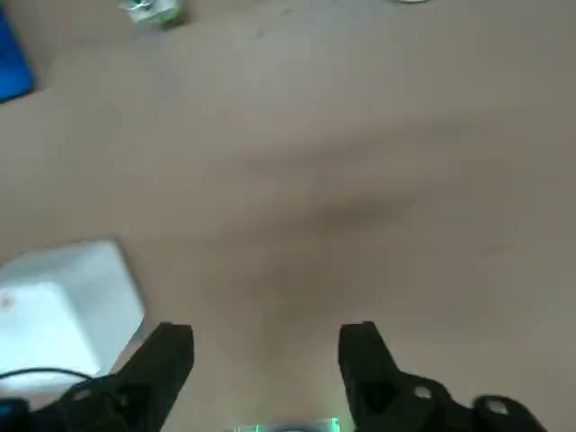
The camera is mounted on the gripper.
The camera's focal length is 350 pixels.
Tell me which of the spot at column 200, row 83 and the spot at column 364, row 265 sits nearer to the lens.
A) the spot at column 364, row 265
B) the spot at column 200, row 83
B) the spot at column 200, row 83
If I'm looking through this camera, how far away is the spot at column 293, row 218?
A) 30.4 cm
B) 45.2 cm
B) 45.2 cm
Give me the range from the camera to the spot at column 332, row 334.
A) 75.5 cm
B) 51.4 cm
B) 51.4 cm
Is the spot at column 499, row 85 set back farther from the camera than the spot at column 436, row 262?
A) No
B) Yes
A) No
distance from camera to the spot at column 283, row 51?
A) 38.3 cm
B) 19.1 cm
A) 38.3 cm
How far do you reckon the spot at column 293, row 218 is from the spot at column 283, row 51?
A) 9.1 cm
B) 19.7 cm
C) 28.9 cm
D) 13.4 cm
B) 19.7 cm
